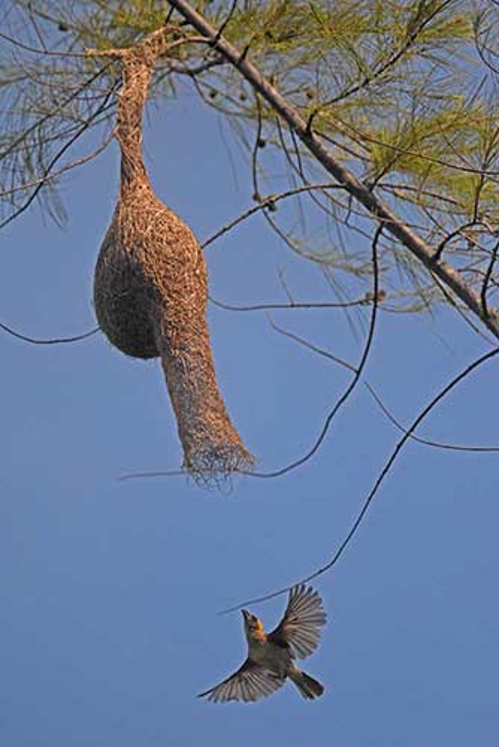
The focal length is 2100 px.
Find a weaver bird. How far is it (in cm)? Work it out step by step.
Location: (277, 652)
Edges: (226, 701), (320, 598)
Size in the image = √((320 − 226)² + (701 − 598)²) = 139 px
Actual size ≈ 18.0 cm
Depth = focal length × actual size ÷ size in the image = 2100 × 18.0 ÷ 139 = 271.9 cm
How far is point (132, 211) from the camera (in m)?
2.579
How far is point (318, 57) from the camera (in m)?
2.904
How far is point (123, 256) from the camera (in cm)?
257.4
